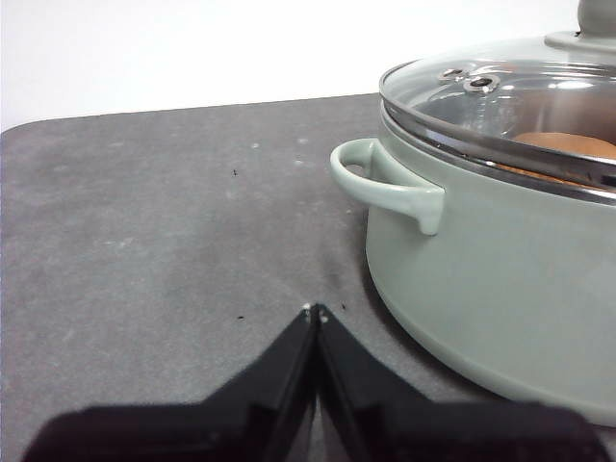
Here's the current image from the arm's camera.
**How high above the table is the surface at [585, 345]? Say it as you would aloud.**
seven centimetres

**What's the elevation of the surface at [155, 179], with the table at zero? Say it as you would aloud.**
zero centimetres

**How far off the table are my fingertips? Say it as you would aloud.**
twelve centimetres

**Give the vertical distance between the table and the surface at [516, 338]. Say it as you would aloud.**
six centimetres

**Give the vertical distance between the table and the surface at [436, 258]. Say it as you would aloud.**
nine centimetres

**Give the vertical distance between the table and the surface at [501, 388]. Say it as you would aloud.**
three centimetres

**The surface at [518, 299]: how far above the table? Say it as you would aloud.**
eight centimetres

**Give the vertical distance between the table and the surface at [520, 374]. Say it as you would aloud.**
four centimetres

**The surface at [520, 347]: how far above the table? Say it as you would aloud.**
six centimetres

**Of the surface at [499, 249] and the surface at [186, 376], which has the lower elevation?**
the surface at [186, 376]

